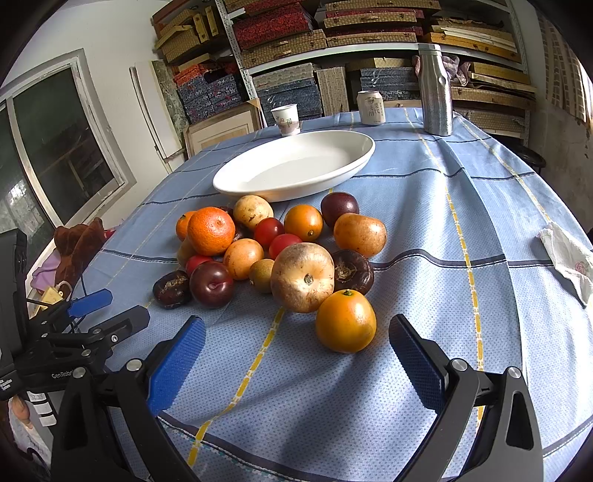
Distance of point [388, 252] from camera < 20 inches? Yes
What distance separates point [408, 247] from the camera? About 6.9 inches
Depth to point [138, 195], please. About 47.5 inches
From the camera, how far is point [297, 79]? About 44.2 inches
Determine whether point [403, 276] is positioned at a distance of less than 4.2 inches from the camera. No
